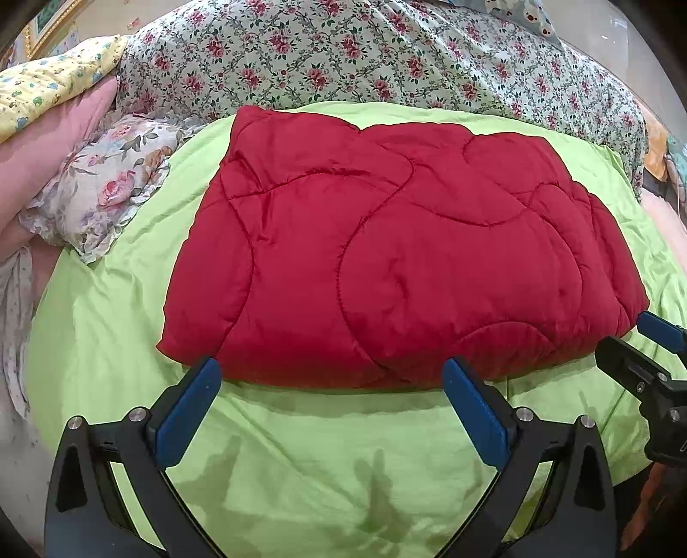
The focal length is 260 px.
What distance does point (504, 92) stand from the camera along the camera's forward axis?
1.381ft

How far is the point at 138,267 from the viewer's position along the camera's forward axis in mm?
304

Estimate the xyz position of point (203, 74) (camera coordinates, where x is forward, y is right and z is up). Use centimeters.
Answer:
(40.8, -28.8, 46.4)

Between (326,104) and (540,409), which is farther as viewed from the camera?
(326,104)

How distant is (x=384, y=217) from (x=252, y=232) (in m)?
0.10

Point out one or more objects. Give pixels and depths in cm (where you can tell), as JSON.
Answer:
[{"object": "lime-green bed sheet", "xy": [344, 464], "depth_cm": 17.0}, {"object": "ruffled rose-print pillow", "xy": [103, 189]}, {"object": "red quilted padded garment", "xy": [399, 262], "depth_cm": 16.1}]

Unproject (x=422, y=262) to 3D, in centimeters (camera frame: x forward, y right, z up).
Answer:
(16.0, 5.7, 1.2)

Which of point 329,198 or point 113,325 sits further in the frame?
point 113,325

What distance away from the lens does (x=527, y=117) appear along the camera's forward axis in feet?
1.47

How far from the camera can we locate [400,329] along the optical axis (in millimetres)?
149

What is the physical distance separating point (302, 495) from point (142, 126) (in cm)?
70.1

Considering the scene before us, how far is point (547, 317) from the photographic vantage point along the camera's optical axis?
14.1 centimetres

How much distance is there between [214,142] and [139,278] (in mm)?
327

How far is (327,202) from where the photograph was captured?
19.3 cm

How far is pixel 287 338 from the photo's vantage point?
154 mm

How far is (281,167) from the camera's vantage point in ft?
0.74

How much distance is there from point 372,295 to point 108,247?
1.488 feet

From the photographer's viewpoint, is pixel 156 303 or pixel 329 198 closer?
pixel 329 198
